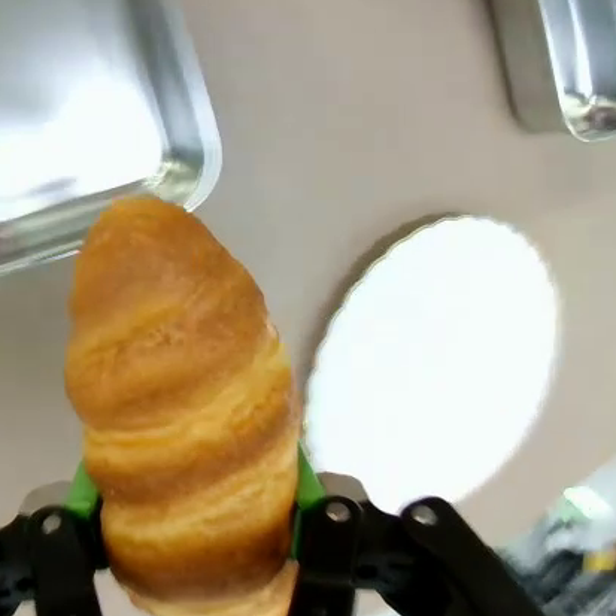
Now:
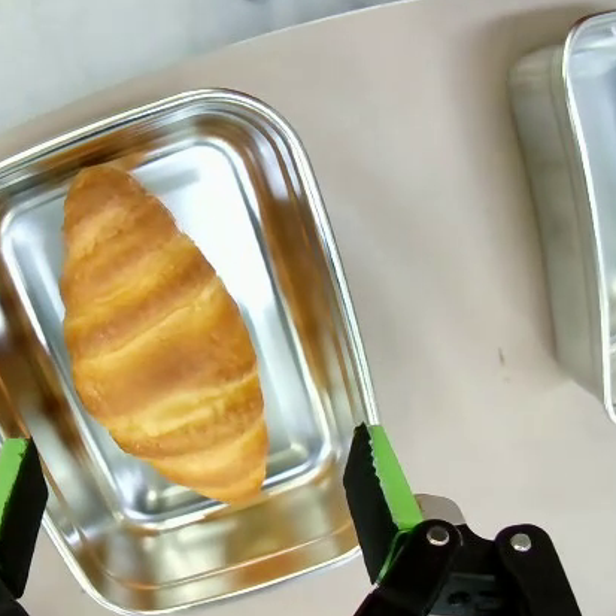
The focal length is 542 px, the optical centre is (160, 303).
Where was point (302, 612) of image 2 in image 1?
out of view
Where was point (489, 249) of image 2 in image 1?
out of view
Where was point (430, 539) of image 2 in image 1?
on the gripper
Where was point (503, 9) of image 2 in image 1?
out of view
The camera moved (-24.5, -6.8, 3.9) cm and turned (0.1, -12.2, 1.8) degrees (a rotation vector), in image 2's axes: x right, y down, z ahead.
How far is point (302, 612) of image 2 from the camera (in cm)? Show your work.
Match in image 1: out of view, so can't triangulate
Depth by eye ≈ 27.2 cm
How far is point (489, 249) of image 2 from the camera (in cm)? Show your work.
Match in image 1: out of view, so can't triangulate
Depth by eye ≈ 21.7 cm
